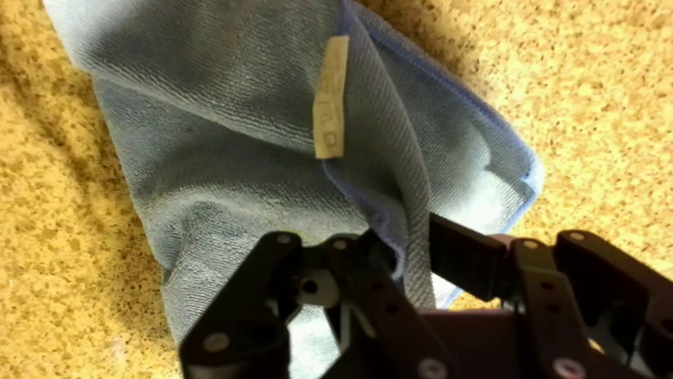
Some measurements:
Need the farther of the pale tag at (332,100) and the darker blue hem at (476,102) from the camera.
The darker blue hem.
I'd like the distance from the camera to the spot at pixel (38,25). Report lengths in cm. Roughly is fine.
23 cm.
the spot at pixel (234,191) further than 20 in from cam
No.
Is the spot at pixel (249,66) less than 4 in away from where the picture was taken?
No.
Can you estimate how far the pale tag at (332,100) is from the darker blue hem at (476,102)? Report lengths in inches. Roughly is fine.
4 in.
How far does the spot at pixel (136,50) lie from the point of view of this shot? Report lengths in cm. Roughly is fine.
20 cm.
